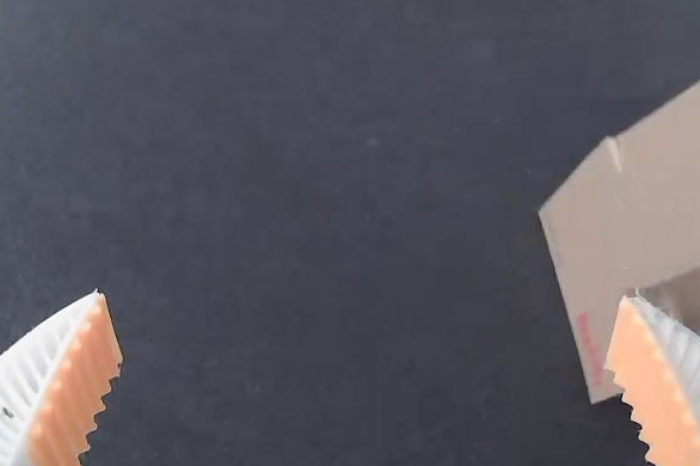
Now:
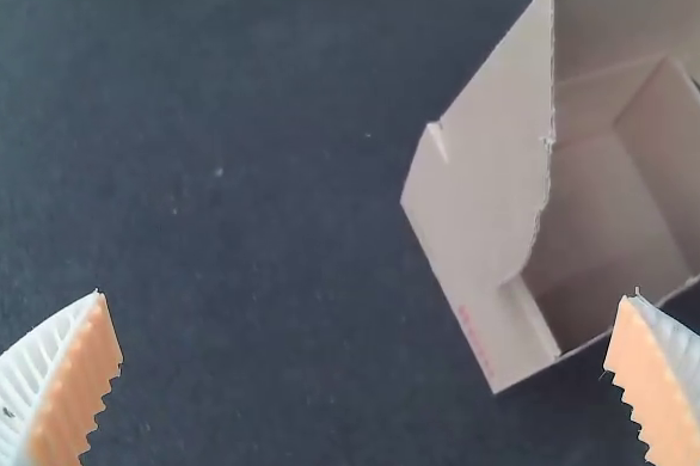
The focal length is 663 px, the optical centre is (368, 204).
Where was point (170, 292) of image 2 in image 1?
[300, 242]
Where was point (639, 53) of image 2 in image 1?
out of view
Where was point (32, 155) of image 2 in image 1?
[172, 76]
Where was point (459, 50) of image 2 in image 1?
[597, 89]
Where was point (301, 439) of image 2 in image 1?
[407, 416]
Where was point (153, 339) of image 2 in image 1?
[273, 286]
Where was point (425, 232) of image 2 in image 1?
[559, 240]
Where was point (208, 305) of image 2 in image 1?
[338, 264]
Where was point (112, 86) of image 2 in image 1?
[269, 33]
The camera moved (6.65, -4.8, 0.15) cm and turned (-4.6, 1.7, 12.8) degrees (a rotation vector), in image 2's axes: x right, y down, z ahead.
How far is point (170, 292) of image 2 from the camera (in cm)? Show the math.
Match in image 1: (300, 242)
Lens distortion: too large to triangulate
Depth ≈ 35.3 cm
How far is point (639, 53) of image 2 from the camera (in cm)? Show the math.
Match in image 1: out of view, so can't triangulate
Depth ≈ 34.3 cm
